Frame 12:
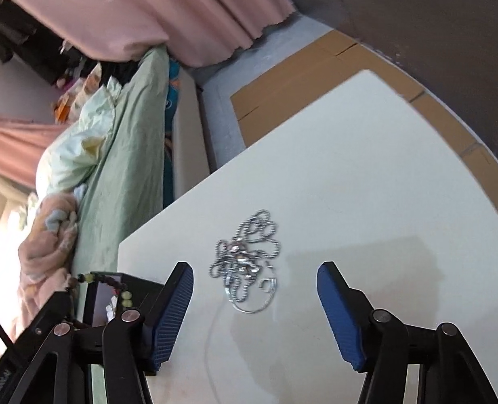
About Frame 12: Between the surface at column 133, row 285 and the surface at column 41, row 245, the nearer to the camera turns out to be the surface at column 133, row 285.
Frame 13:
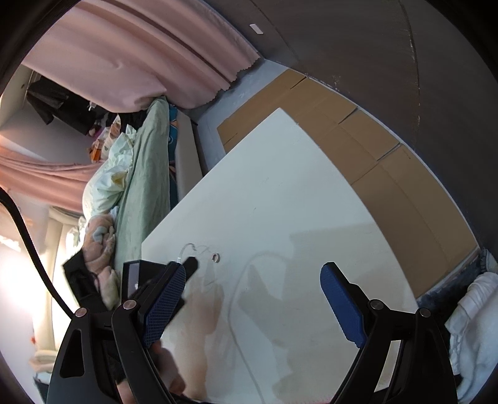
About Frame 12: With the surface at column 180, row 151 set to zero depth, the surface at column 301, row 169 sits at -55.1 centimeters.
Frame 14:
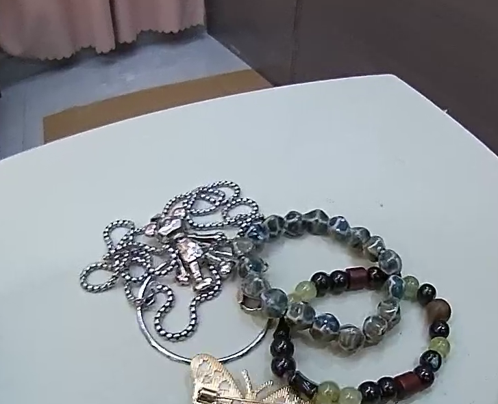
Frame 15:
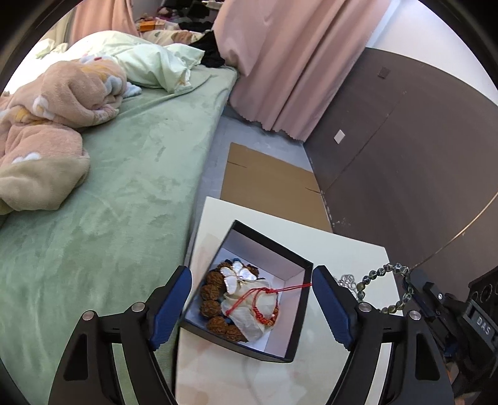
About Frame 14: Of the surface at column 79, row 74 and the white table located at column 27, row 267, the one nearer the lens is the white table located at column 27, row 267.
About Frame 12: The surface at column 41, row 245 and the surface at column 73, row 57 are 227.7 centimeters apart.
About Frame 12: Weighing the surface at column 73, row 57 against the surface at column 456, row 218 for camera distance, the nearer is the surface at column 456, row 218.
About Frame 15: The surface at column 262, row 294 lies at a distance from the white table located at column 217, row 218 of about 12.4 centimeters.
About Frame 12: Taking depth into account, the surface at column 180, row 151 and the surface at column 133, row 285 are 60.1 centimeters apart.
